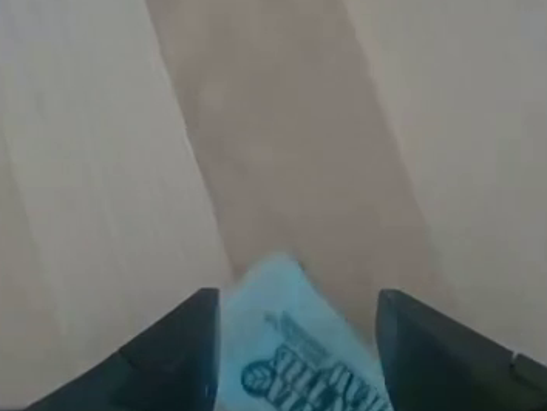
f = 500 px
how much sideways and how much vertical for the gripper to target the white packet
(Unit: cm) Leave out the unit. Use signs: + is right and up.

0.4, -1.4

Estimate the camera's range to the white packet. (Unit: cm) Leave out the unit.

11.7

